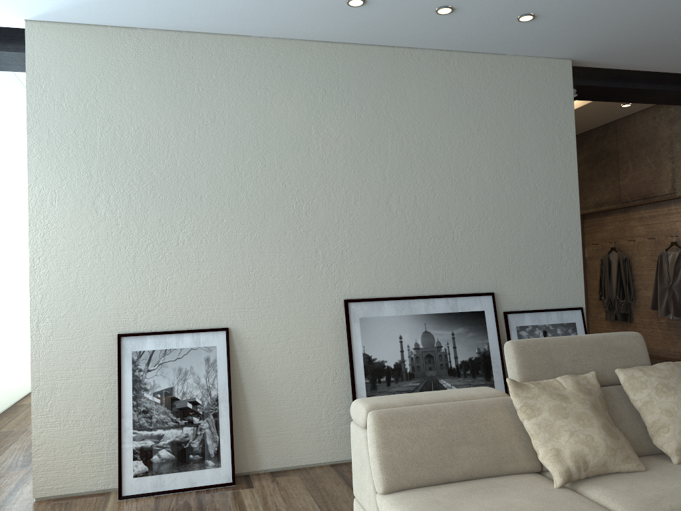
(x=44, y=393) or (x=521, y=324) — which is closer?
(x=44, y=393)

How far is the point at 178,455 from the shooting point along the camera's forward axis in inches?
146

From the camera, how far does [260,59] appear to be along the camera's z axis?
162 inches

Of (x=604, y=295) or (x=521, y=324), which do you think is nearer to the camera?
(x=521, y=324)

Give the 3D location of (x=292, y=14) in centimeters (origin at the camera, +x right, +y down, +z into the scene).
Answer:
(-31, -155, 380)

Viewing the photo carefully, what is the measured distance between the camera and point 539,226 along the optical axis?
464 cm

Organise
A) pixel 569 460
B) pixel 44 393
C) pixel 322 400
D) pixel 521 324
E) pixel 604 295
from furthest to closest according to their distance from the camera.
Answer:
pixel 604 295 > pixel 521 324 > pixel 322 400 > pixel 44 393 > pixel 569 460

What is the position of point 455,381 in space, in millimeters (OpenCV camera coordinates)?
(826, 908, 4248)

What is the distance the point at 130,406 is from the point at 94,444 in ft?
1.10

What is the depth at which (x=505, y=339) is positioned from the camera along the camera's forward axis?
451 cm

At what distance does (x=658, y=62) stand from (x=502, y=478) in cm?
404

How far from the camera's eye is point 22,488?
3841 millimetres

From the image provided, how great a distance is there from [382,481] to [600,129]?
598cm

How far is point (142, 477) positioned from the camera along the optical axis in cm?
362

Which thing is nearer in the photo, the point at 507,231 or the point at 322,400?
the point at 322,400

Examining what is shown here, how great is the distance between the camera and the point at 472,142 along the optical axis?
4522mm

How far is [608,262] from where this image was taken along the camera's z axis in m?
7.03

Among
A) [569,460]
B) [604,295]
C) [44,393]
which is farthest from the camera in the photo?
[604,295]

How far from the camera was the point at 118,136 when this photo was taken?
3843mm

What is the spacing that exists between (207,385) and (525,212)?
2.71 metres

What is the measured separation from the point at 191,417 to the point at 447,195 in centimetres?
240

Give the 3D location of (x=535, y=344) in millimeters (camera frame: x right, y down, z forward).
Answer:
(966, 440, 2920)

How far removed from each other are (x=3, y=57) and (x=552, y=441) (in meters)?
4.17
